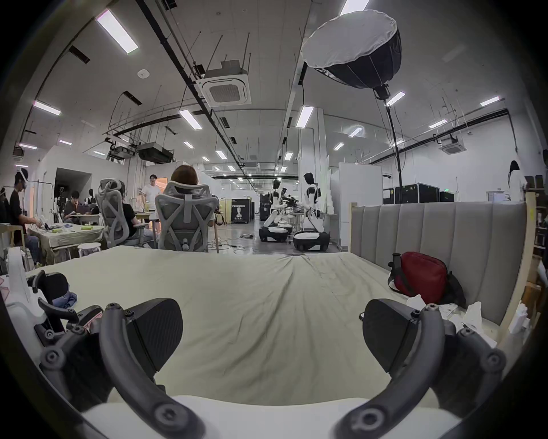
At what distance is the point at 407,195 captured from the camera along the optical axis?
3172 mm

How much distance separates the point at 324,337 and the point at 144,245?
7.164 ft

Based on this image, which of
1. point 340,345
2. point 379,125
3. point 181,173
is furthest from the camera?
point 379,125

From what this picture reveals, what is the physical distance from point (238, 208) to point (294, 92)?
600.2 cm

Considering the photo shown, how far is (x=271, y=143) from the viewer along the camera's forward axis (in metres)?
8.49

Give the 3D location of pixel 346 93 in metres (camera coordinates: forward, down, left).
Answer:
(4.290, -4.537, -2.584)

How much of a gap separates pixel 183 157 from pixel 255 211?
17.474 feet

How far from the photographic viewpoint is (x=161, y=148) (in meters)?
5.42

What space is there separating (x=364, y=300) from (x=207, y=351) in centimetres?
51.3

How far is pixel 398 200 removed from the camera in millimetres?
3548

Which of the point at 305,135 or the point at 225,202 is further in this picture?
the point at 225,202

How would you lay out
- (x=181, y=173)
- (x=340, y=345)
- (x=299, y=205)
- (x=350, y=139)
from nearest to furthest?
(x=340, y=345)
(x=181, y=173)
(x=299, y=205)
(x=350, y=139)

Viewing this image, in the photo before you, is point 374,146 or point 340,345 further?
point 374,146

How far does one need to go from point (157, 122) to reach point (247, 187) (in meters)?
5.43

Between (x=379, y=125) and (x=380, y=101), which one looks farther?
(x=379, y=125)

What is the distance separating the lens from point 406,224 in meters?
0.60

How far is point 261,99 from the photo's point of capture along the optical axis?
5.14m

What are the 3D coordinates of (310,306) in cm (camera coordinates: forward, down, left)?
(47.6, 28.5, -11.8)

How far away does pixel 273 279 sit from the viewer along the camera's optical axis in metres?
0.71

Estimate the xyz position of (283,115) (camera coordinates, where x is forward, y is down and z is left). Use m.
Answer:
(6.188, -4.557, -0.396)

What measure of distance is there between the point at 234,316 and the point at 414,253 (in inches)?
26.90

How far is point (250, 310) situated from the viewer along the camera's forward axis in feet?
1.49

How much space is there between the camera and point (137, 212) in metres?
1.91
